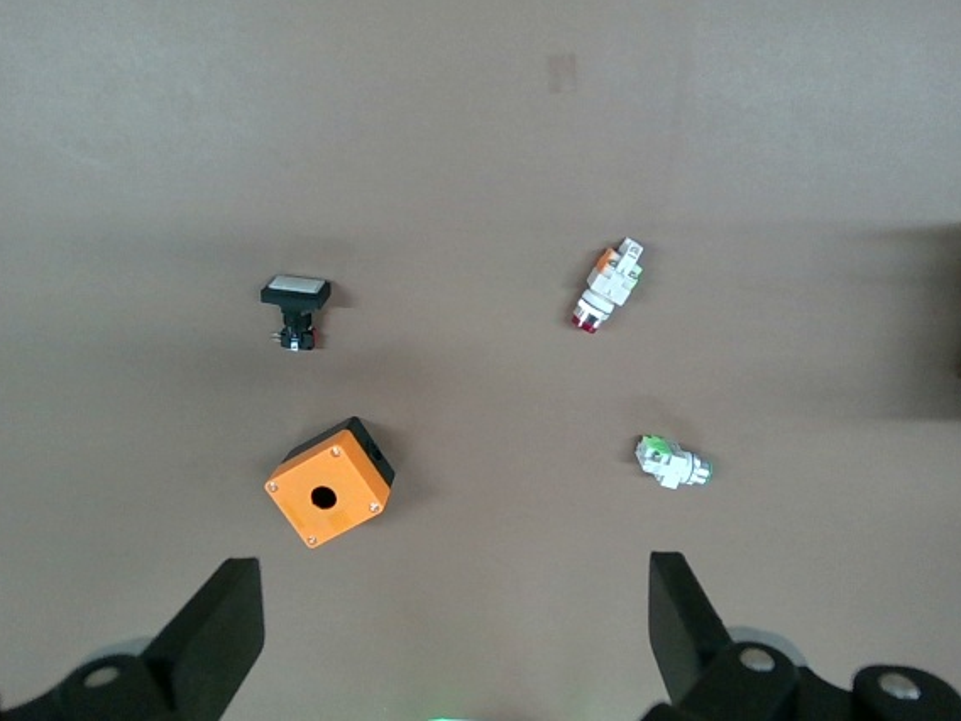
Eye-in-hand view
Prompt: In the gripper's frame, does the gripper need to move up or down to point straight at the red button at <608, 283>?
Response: Up

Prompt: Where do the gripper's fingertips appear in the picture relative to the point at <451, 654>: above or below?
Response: Above

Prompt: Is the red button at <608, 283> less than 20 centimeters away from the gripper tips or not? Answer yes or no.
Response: No

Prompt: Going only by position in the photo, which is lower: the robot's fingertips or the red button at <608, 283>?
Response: The robot's fingertips

